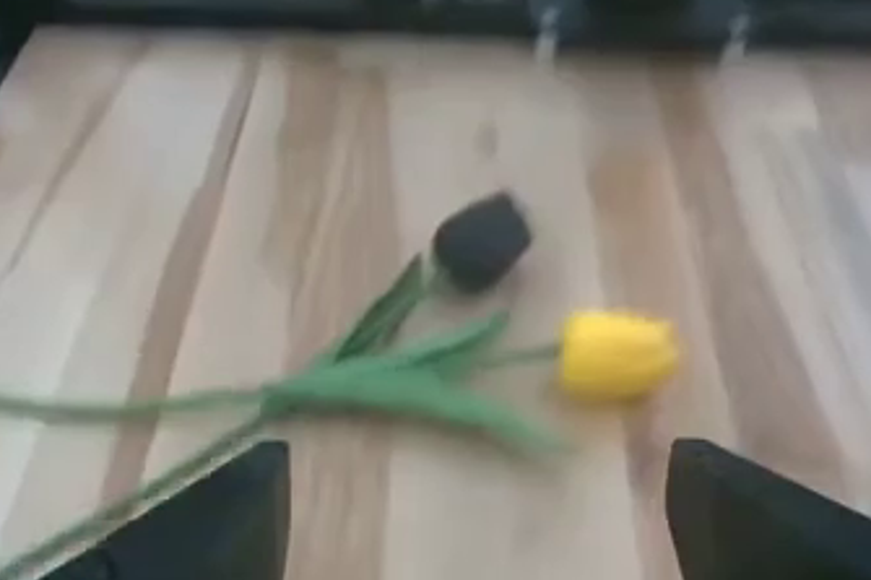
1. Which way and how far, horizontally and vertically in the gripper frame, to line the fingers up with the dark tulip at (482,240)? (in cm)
To center the dark tulip at (482,240) on the tool axis, the gripper moves 2.3 cm to the right and 3.5 cm down.
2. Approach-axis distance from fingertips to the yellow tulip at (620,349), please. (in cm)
Around 19.2 cm to go.
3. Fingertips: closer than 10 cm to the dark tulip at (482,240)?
no
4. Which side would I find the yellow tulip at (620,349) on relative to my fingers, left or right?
I'm going with right.
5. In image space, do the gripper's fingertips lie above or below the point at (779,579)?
The gripper's fingertips appear above the point at (779,579) in the picture.
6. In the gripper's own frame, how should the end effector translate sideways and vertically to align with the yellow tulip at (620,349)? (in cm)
Shift 7.0 cm to the right and 6.2 cm down.
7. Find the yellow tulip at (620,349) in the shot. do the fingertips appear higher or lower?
In the shot, the fingertips appear lower than the yellow tulip at (620,349).
